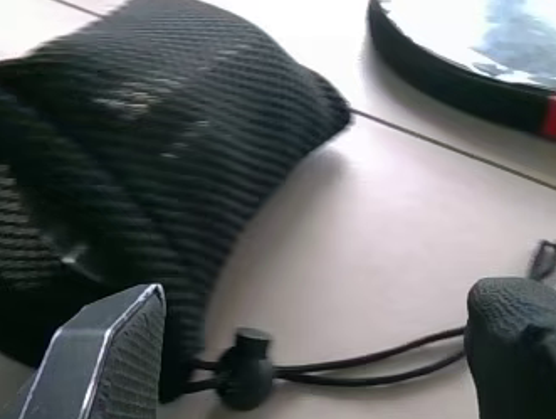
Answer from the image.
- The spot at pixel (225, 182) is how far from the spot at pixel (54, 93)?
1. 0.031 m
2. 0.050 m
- 2
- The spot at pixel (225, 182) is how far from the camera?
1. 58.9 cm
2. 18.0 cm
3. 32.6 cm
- 2
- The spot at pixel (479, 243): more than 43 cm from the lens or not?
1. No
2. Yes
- 1
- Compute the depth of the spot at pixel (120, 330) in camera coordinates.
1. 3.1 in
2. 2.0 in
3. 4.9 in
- 1
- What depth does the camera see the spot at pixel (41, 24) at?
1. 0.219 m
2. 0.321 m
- 2
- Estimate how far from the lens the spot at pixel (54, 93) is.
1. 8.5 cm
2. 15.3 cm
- 2
